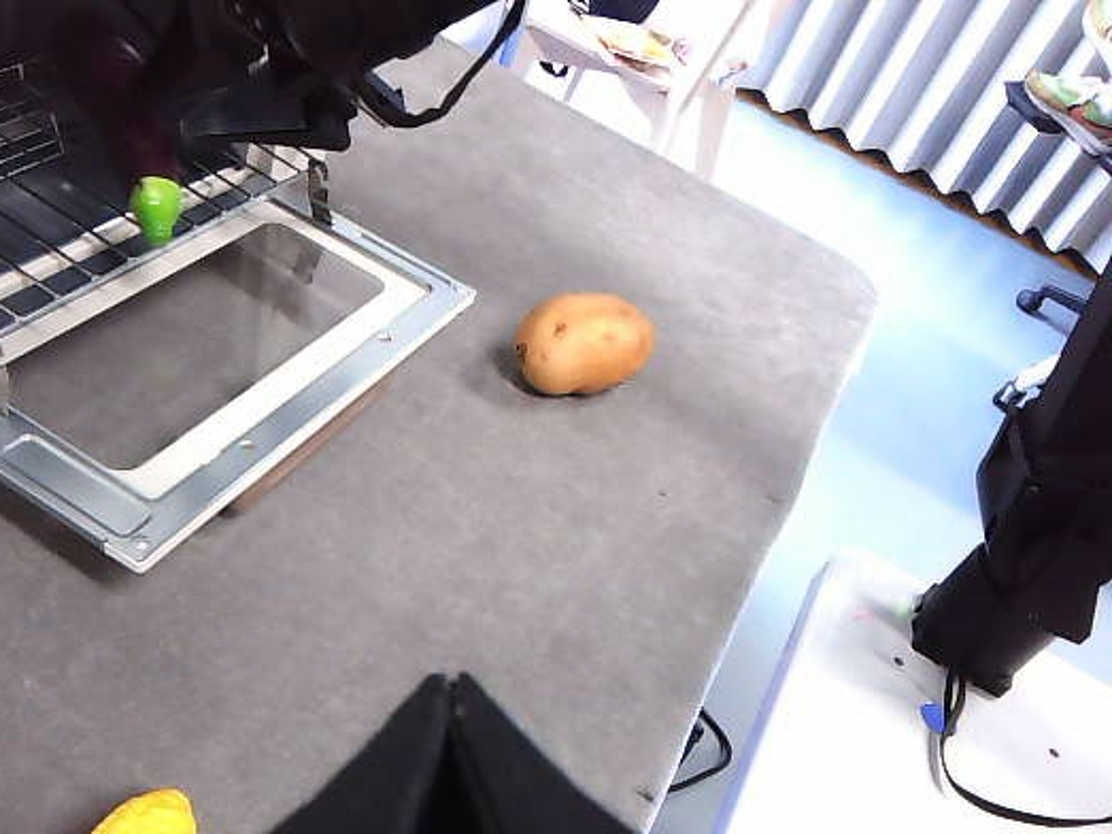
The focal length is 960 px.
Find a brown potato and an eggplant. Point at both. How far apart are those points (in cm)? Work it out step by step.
Brown potato: at (587, 341), depth ≈ 58.3 cm
Eggplant: at (158, 207), depth ≈ 51.1 cm
Gap across the image ≈ 24.4 cm
Depth gap = 58.3 − 51.1 = 7.2 cm
Straight-line distance = √(gap across the image² + depth gap²) = √(24.4² + 7.2²) = 25.4 cm
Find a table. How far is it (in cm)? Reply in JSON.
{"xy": [560, 577], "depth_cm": 51.5}
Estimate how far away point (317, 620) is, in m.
0.456
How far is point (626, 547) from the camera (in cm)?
54.4
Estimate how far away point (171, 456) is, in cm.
43.8
